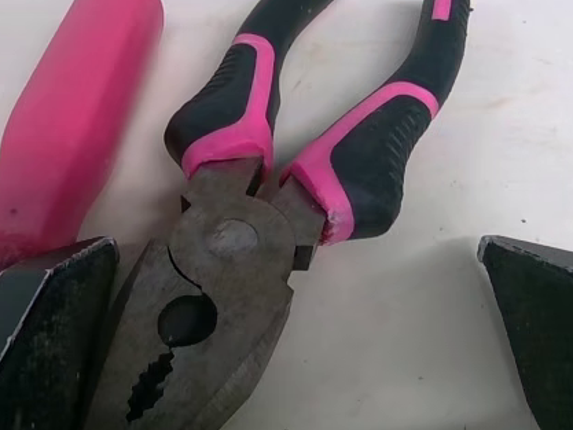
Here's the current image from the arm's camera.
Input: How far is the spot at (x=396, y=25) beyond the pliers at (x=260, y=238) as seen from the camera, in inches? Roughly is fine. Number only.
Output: 2
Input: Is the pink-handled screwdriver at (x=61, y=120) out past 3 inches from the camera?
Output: Yes.
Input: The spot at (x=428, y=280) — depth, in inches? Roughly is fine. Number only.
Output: 4
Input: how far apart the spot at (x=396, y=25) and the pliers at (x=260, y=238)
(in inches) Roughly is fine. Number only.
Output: 3
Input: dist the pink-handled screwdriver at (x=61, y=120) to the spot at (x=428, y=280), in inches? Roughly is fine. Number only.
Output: 3
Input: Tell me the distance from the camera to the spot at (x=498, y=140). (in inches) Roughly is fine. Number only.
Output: 5
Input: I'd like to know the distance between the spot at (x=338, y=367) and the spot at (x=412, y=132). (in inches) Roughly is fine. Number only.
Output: 2
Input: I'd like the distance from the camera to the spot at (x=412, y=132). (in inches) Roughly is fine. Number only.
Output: 4
